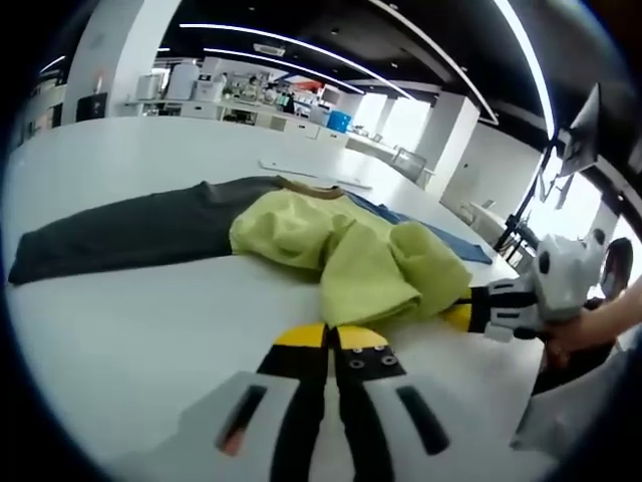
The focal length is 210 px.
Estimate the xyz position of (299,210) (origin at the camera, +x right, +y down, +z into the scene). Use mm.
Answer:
(-42, -35, 293)

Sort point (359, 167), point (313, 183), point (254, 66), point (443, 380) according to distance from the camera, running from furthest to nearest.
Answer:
1. point (254, 66)
2. point (359, 167)
3. point (313, 183)
4. point (443, 380)

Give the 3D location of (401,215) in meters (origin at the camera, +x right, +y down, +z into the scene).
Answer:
(0.163, -0.045, 0.456)

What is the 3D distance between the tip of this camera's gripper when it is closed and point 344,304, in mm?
14

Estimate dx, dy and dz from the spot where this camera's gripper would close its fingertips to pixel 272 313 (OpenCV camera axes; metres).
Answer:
(-0.042, 0.011, 0.028)

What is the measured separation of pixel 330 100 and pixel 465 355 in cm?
589.0

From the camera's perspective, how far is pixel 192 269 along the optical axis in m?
0.154

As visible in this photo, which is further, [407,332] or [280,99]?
[280,99]

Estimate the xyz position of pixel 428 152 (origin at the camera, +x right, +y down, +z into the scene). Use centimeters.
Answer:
(215.1, -179.3, 396.4)

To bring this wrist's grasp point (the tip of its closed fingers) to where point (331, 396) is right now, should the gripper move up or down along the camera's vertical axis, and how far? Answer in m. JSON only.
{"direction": "down", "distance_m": 0.054}

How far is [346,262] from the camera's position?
0.157 meters

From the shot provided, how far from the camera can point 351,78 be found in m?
5.728

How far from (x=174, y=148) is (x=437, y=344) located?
0.591 meters

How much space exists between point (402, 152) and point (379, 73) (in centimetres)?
369.3

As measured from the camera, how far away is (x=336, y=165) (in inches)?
25.27

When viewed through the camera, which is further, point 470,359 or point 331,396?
point 470,359

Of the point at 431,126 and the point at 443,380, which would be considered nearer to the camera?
the point at 443,380

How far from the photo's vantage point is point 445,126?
3.537 m

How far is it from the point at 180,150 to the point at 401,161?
298.6 centimetres

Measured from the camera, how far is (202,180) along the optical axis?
0.283 meters

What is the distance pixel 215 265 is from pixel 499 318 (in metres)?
0.277

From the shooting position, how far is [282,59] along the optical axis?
4.773 m

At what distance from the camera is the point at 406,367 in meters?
0.143

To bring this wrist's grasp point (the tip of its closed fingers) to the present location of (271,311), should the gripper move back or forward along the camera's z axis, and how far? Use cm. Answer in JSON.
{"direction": "forward", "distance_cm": 2.9}

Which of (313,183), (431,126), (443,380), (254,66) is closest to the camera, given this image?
(443,380)

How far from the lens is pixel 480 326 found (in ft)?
0.546

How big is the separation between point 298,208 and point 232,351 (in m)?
0.219
